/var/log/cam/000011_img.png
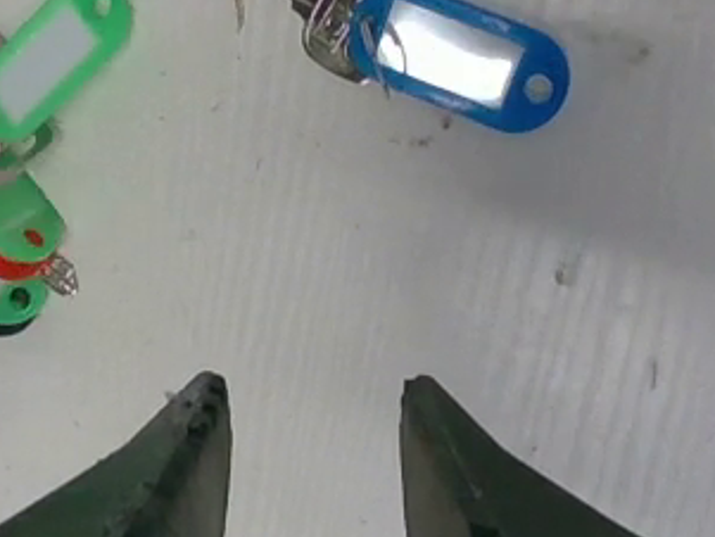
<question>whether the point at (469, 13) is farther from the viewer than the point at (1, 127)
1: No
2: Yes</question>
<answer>1</answer>
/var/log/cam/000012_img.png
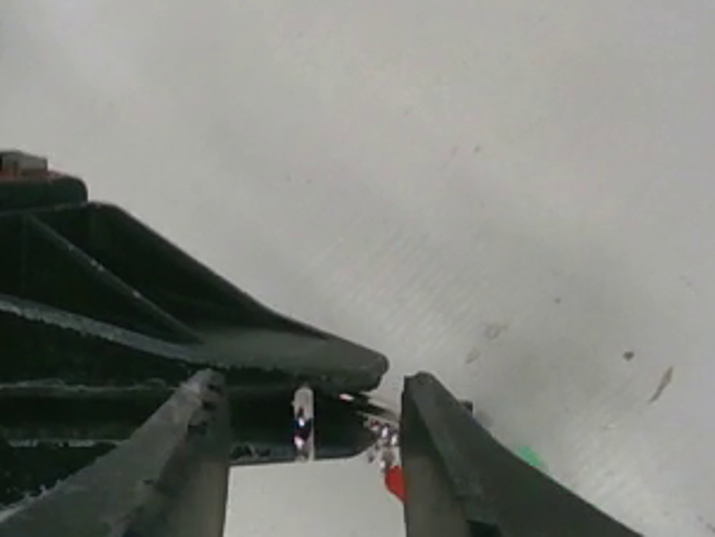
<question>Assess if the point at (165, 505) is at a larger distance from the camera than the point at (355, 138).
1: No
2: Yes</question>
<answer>1</answer>
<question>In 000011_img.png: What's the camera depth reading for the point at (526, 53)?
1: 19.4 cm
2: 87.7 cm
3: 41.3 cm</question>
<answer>1</answer>
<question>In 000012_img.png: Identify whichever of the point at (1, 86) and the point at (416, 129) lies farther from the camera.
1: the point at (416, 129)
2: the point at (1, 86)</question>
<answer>2</answer>
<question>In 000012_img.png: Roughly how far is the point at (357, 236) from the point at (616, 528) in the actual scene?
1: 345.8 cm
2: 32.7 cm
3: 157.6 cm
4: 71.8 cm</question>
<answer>2</answer>
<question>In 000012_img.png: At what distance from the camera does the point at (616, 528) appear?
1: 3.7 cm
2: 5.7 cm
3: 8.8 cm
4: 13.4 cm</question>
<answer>3</answer>
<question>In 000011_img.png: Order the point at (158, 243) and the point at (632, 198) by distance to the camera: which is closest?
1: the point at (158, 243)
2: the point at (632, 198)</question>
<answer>2</answer>
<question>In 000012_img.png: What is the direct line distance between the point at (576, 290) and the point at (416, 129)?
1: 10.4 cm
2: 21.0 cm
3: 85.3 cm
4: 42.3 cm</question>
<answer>1</answer>
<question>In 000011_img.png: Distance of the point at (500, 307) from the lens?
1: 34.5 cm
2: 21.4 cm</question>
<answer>2</answer>
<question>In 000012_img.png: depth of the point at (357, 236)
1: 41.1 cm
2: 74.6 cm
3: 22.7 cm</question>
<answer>1</answer>
